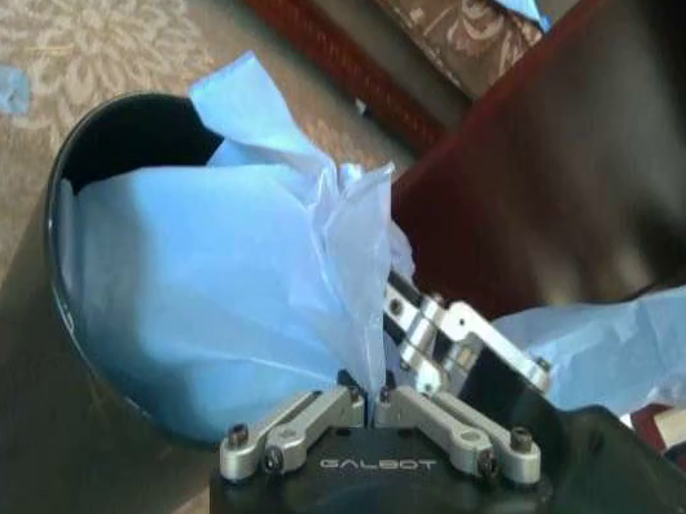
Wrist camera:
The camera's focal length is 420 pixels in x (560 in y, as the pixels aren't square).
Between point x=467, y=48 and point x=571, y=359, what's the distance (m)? 0.671
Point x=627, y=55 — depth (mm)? 553
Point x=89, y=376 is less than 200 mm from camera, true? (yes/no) no
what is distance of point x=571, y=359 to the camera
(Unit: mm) 415
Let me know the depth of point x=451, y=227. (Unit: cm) 71.6
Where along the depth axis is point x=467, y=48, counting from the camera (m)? 0.931
